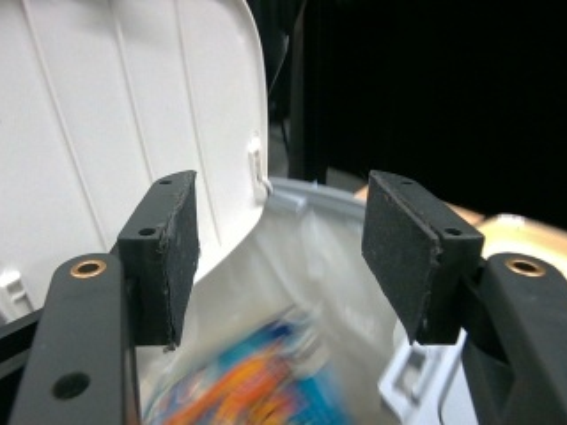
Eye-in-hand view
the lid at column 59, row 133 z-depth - 13.9 centimeters
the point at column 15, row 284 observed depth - 13.6 centimeters
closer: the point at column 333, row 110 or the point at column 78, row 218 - the point at column 78, row 218
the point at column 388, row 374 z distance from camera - 13.6 centimeters
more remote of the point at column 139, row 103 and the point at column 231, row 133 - the point at column 231, row 133
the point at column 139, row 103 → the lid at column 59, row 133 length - 3.8 centimeters
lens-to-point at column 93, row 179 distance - 15.5 centimeters
